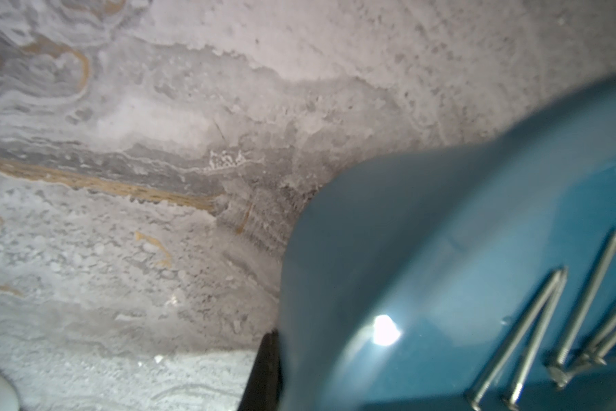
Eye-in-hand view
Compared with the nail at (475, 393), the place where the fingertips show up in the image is higher.
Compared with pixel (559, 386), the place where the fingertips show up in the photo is higher.
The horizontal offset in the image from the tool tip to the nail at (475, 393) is 0.099m right.
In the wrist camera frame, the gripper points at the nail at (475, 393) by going down.
